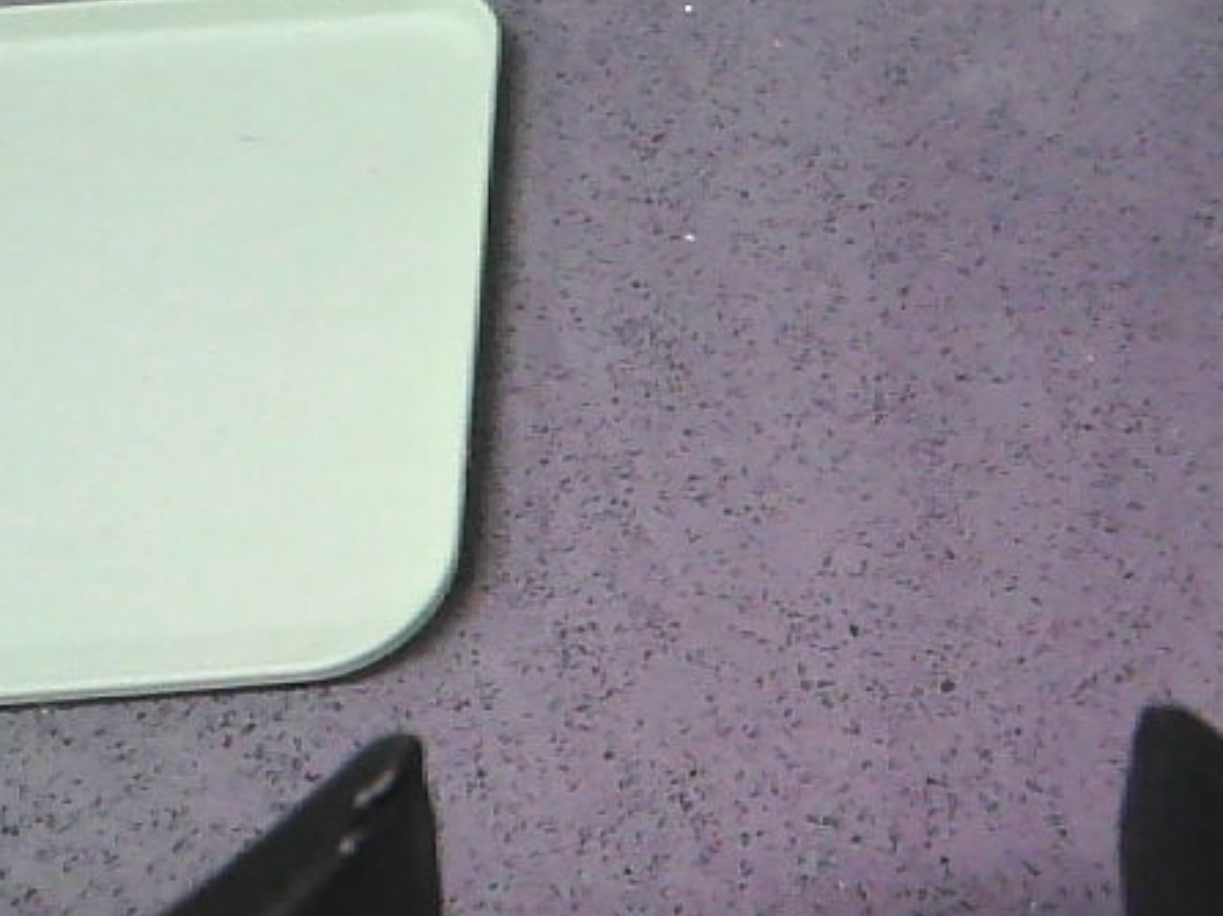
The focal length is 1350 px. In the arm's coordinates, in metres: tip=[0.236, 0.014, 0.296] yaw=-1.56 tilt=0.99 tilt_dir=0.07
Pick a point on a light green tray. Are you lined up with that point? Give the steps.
Light green tray: at (196, 212)
Where the gripper would land if lowered vertically: below the image
Offset right in the image ≈ -0.203 m
Offset up in the image ≈ 0.274 m
Image right, in the arm's axes = (cos(yaw), sin(yaw)) = (cos(-1.56), sin(-1.56)) = (0.011, -1.000)
Image up, in the arm's axes = (-sin(yaw), cos(yaw)) = (1.000, 0.011)
Move = offset right * image right + offset up * image up = -0.203 * (0.011, -1.000) + 0.274 * (1.000, 0.011) = (0.272, 0.206) m
Target = tip + move = (0.236, 0.014) + (0.272, 0.206) = (0.508, 0.220) m
Length of the move = sqrt(0.272^2 + 0.206^2) = 0.341 m
Lined up (within 0.02 m)? 0.341 >= 0.02, so no
